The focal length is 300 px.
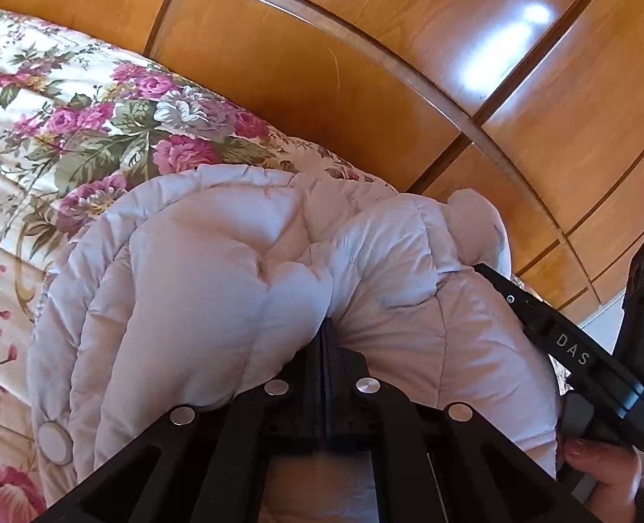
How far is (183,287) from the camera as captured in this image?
0.08 metres

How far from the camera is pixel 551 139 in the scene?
13.31 inches

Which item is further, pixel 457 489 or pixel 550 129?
pixel 550 129

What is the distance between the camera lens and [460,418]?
0.06 metres

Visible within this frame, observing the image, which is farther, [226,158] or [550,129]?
[550,129]

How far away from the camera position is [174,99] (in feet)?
0.70

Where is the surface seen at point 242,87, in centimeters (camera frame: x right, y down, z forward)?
(-9.0, -19.8, 28.9)

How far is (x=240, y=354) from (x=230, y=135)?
0.684 ft

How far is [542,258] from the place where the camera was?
0.54 meters

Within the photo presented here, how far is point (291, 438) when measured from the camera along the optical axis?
0.06 m

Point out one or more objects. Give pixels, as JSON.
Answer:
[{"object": "snap button", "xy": [54, 438]}, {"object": "pale lilac quilted puffer jacket", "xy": [229, 281]}, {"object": "floral bedspread", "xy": [27, 137]}]

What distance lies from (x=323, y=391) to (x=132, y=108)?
24.7cm

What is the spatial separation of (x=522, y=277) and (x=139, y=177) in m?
0.73

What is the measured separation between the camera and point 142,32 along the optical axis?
0.22 metres

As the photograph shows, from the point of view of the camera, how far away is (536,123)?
318 millimetres

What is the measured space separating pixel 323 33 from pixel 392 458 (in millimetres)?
345

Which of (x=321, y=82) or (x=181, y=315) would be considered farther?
(x=321, y=82)

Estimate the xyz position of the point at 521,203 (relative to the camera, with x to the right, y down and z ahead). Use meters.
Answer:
(0.348, -0.098, 0.427)
